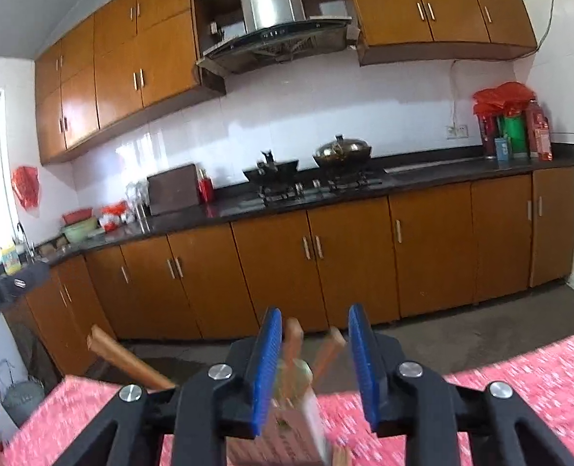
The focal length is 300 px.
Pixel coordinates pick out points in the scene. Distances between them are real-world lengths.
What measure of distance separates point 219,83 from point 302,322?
1.54m

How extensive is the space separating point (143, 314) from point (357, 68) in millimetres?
2065

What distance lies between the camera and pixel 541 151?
117.8 cm

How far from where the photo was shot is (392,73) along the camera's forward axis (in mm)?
1642

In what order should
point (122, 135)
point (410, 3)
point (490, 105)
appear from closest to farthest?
point (410, 3), point (490, 105), point (122, 135)

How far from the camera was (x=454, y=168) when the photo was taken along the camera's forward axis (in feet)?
4.60

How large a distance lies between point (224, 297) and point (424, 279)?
1.04m

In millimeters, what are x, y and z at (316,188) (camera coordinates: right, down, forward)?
(146, -221, 1504)

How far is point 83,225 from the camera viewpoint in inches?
78.38

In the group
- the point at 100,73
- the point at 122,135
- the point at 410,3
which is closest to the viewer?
the point at 410,3

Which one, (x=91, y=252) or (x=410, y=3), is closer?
(x=410, y=3)

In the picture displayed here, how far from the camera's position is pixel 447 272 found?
4.456 feet

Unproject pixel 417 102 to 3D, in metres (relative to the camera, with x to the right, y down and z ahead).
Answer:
(0.810, -0.839, 1.662)

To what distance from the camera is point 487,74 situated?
1503mm

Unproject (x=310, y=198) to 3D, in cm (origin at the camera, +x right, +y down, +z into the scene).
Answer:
(10.7, -15.8, 138.9)

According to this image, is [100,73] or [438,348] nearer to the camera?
[438,348]

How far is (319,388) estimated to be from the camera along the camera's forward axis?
120.9 centimetres

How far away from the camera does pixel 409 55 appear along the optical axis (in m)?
1.47

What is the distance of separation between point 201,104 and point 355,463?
210.4 cm

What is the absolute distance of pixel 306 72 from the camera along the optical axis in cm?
173.3

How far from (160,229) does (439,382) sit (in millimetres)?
1666

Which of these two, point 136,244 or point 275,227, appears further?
point 136,244

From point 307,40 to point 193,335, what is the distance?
1.84m
